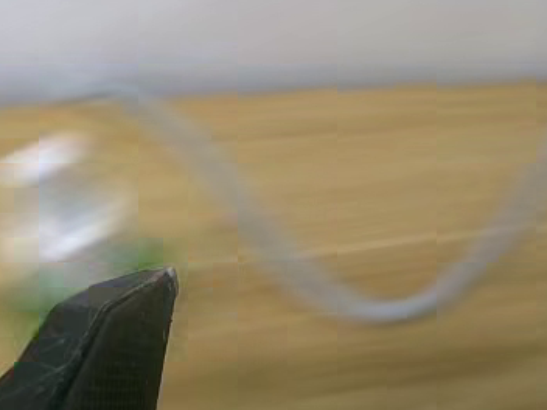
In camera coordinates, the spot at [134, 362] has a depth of 8.2 cm.
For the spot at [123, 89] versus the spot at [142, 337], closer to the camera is the spot at [142, 337].
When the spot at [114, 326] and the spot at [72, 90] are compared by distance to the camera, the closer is the spot at [114, 326].
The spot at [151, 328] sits 9.0 cm from the camera.
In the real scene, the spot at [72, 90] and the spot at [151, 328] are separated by 26.3 cm, point to point.
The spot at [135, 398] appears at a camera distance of 8.2 cm.
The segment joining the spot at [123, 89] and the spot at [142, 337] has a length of 26.2 cm.
